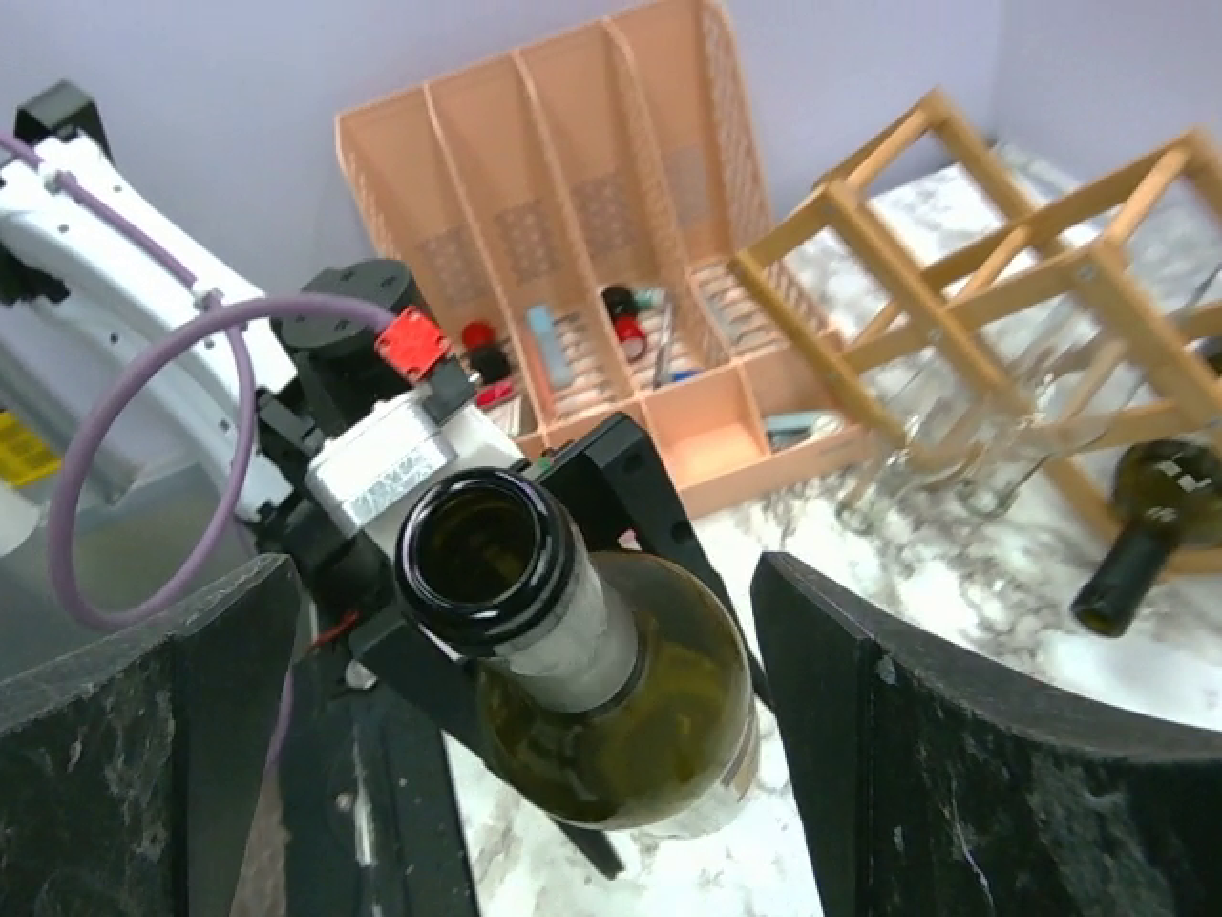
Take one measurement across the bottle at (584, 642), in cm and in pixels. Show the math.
Physical size ≈ 6.7 cm
Opposite edges: (505, 778), (637, 552)
Size in the image = sqrt((637 - 505)^2 + (778 - 552)^2) = 262 px
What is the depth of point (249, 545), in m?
0.76
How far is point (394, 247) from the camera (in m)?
0.78
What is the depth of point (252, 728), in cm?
12.5
